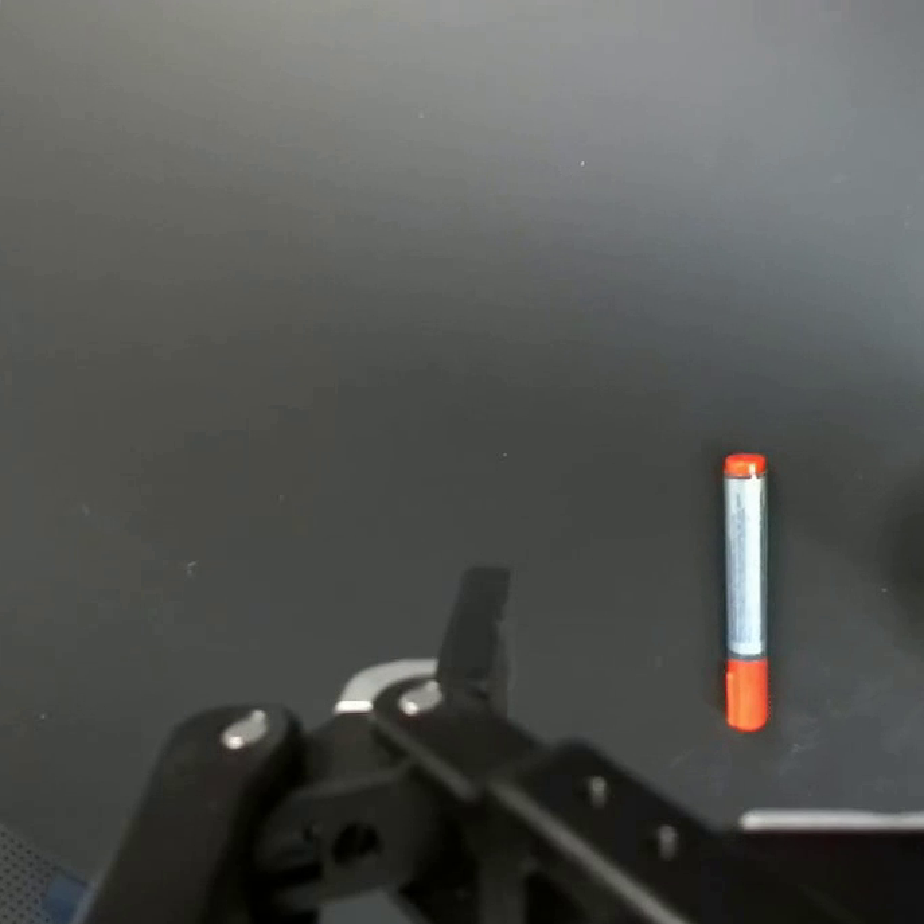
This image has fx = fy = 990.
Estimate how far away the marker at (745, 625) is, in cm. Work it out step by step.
Actual size ≈ 12.9 cm
Edge pixels: (744, 453), (746, 729)
Size in the image = sqrt((746 - 744)^2 + (729 - 453)^2) = 276 px
Depth = focal length * actual size / size in the image = 990 * 12.9 / 276 = 46.3 cm
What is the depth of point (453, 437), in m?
0.45
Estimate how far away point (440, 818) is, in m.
0.11
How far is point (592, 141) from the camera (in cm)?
41.2
